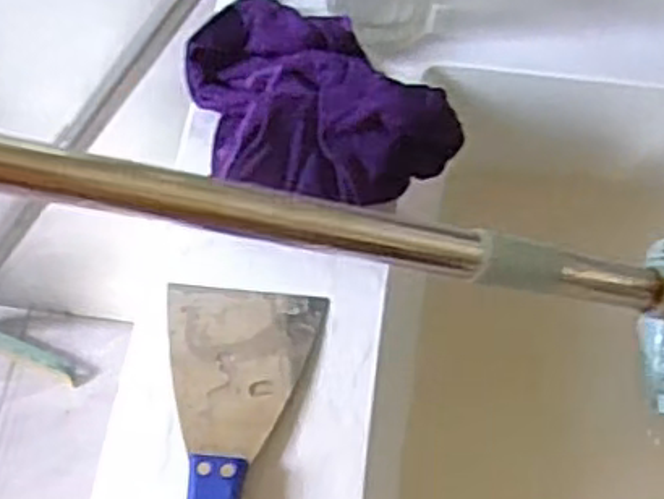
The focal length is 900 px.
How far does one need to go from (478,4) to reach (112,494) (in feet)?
1.382

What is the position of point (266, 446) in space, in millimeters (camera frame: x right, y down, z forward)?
(-37, 111, 503)

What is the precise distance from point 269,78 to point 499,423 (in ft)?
1.122

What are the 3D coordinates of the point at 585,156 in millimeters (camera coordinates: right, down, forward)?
(186, -68, 677)

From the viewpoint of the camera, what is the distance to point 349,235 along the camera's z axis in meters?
0.396

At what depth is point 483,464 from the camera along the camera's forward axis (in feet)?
2.403

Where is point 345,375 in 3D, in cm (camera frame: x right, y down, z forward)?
(0.8, 7.4, 53.0)

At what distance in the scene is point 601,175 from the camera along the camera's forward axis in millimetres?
687

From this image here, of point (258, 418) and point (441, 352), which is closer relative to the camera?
point (258, 418)

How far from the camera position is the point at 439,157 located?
0.587m

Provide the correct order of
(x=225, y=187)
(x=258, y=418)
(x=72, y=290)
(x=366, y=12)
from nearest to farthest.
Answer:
(x=225, y=187) → (x=258, y=418) → (x=366, y=12) → (x=72, y=290)

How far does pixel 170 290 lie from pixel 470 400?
29.3 cm

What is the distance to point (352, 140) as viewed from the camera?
0.540m

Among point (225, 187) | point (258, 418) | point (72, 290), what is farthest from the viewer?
point (72, 290)

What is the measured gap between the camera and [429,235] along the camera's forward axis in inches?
15.94

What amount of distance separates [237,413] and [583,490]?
13.39 inches

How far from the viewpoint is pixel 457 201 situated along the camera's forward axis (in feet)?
2.243

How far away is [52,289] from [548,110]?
3.242 feet

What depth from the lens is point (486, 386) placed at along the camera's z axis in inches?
28.83

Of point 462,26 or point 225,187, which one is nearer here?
point 225,187

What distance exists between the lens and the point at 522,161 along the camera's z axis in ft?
2.214

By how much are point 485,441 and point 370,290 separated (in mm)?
243
